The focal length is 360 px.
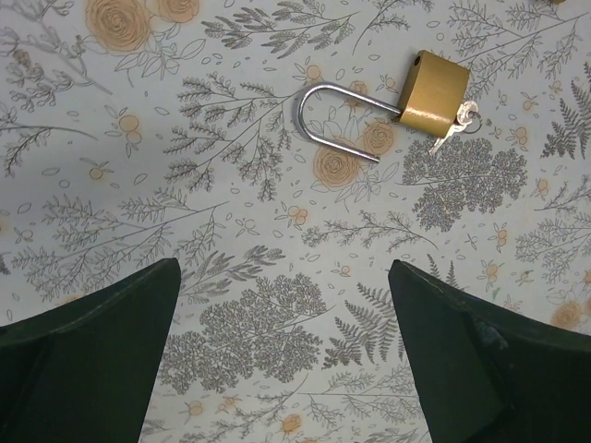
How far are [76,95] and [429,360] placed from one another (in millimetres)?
260

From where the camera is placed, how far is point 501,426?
7.5cm

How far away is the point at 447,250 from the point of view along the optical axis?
338mm

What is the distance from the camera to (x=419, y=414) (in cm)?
38.1

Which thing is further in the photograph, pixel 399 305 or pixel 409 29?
pixel 409 29

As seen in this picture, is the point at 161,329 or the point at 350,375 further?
the point at 350,375

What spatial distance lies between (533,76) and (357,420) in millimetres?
362

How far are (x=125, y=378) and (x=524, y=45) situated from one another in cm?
37.7

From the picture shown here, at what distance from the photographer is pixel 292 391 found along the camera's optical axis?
0.337 m

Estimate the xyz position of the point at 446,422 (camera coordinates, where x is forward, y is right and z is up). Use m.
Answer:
(0.099, 0.044, -0.054)

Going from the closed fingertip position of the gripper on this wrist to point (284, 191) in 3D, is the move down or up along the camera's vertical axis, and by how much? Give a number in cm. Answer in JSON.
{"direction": "up", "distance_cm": 4.4}

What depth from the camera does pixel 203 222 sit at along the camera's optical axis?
280mm

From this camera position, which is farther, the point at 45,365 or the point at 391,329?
the point at 391,329

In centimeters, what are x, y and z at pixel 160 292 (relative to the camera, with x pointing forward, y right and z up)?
(12.9, -4.6, -2.4)

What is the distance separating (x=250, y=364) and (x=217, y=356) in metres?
0.031

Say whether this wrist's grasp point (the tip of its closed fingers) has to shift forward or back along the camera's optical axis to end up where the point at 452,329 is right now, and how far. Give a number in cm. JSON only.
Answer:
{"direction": "back", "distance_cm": 5.4}

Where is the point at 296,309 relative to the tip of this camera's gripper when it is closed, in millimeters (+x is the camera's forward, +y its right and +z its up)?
(167, 9, -56)

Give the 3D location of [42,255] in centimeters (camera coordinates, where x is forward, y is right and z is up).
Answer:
(25.9, -17.8, -2.2)

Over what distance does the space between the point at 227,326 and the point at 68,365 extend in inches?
9.32

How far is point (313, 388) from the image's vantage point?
0.341m

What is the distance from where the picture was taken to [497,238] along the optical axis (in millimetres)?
348

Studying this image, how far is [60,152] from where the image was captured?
246 mm

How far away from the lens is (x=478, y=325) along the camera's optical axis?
8.3 centimetres

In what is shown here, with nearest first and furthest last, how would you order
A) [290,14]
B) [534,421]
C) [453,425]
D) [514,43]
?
1. [534,421]
2. [453,425]
3. [290,14]
4. [514,43]

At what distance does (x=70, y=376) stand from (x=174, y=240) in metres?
0.207

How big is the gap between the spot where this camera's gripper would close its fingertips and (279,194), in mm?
145

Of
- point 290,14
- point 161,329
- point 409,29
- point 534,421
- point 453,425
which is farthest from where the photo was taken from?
point 409,29
